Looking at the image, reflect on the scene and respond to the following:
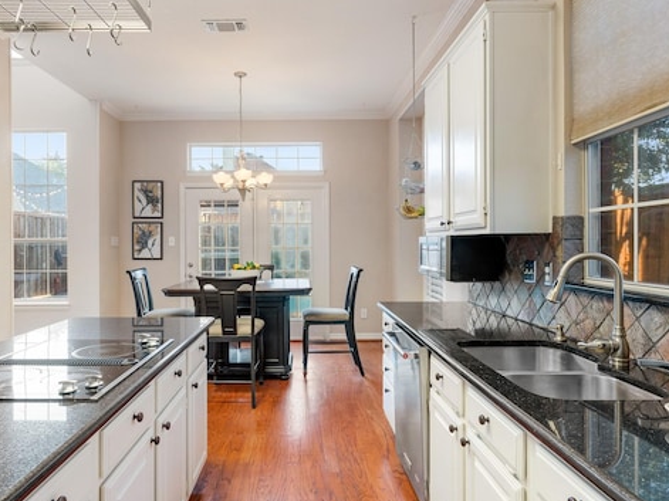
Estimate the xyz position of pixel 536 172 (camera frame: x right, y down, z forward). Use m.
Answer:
(0.89, -0.35, 2.15)

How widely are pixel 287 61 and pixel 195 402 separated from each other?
3151 mm

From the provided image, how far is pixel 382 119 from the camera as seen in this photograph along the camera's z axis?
19.5 ft

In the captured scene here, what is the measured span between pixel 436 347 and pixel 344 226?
409 cm

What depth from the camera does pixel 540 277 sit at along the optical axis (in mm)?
2297

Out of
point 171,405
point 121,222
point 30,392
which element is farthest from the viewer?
point 121,222

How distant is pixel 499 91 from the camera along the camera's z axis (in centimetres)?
211

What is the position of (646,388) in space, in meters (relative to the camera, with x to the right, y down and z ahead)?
(0.84, 0.38, 1.36)

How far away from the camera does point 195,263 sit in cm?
573

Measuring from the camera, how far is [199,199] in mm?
5746

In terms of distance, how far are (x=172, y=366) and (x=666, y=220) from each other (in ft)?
6.08

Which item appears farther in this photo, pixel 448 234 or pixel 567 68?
pixel 448 234

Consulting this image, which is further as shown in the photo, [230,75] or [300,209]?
[300,209]

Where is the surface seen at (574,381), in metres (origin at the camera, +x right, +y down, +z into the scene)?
(0.84, 0.46, 1.73)

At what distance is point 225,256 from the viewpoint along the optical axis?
5.77 m

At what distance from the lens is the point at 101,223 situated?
517cm

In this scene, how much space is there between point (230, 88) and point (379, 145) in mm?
2048

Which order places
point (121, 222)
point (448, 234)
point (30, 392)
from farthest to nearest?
1. point (121, 222)
2. point (448, 234)
3. point (30, 392)

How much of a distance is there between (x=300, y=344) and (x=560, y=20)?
4545 mm

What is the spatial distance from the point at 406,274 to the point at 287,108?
2.44 metres

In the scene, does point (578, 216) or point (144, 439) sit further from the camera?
point (578, 216)

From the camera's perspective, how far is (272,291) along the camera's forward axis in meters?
3.95

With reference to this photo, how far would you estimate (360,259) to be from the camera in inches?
234
